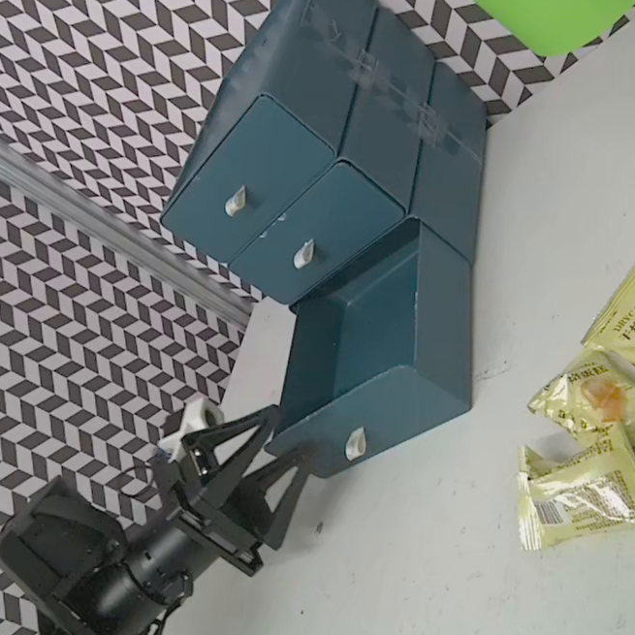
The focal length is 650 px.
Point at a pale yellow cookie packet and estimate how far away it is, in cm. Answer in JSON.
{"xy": [591, 399], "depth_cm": 35.0}
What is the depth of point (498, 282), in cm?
50.6
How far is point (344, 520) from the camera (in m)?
0.51
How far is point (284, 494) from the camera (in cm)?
53.1
